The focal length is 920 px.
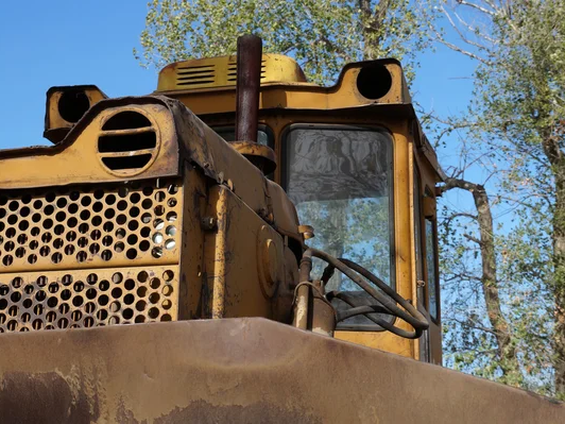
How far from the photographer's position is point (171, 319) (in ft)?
7.12

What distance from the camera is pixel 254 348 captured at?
6.27ft

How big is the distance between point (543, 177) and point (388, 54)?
11.0ft

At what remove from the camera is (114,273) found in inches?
88.1

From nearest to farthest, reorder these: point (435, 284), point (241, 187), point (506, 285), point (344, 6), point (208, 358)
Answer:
point (208, 358), point (241, 187), point (435, 284), point (506, 285), point (344, 6)

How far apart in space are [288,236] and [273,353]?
1.22 meters

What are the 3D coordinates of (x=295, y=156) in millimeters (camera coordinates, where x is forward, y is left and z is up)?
(4004, -58, 240)

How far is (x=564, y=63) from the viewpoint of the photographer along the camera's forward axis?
14.0 metres

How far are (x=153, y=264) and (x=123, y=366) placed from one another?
0.33 meters

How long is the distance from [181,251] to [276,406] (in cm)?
49

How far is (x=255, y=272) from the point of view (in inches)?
103

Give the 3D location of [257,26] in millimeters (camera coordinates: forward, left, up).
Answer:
(16140, 437, 3254)

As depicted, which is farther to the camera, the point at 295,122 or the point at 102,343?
the point at 295,122

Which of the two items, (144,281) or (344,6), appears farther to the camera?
(344,6)

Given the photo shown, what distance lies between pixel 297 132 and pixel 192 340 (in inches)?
86.5

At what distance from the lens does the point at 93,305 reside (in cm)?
224

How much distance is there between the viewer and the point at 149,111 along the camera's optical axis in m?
2.27

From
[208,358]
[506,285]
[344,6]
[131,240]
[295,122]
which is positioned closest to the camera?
[208,358]

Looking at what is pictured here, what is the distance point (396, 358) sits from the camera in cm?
200

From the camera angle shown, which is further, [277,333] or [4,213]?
[4,213]

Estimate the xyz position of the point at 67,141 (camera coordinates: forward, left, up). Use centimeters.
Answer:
(235, 55, 18)

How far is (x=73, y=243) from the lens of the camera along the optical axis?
7.55 ft

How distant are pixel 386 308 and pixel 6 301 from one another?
1.58m
